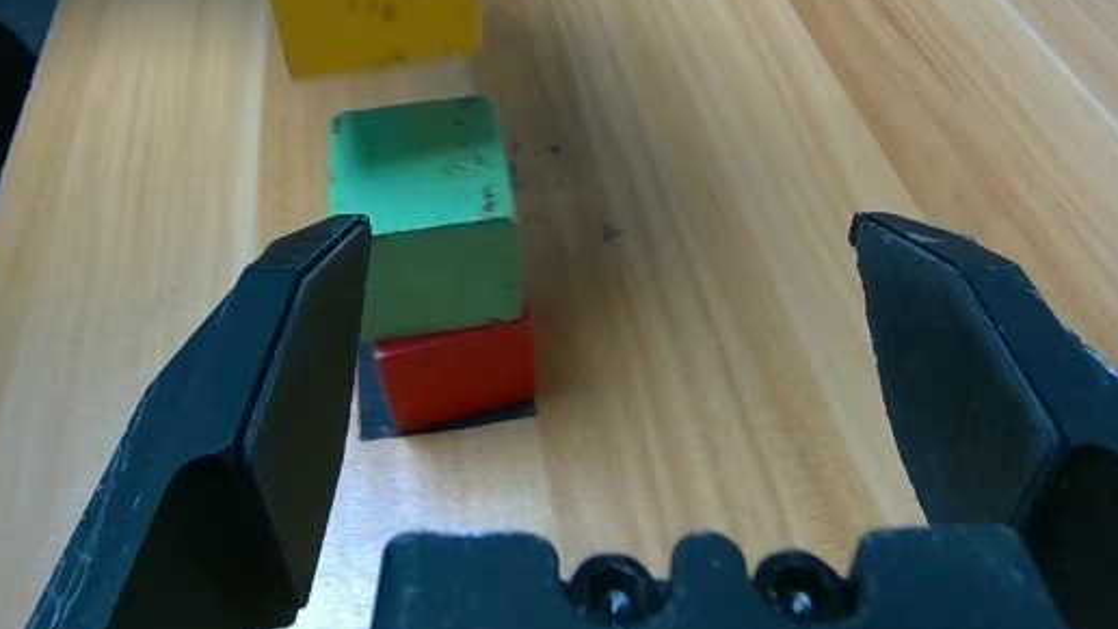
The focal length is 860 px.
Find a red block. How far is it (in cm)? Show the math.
Location: (450, 375)
Endpoints: (385, 388), (534, 360)
Size in the image = √((534 - 385)² + (388 - 360)²) = 152 px
Real size ≈ 3.9 cm
Depth = focal length · real size / size in the image = 860 · 3.9 / 152 = 22.1 cm
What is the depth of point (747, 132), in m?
0.311
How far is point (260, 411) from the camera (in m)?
0.082
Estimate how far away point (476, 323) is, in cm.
21.2
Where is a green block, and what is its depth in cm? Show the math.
Location: (416, 167)
Endpoints: (408, 103), (438, 328)
Size in the image = √((438 - 408)² + (328 - 103)²) = 227 px
Real size ≈ 5.5 cm
Depth = focal length · real size / size in the image = 860 · 5.5 / 227 = 20.8 cm
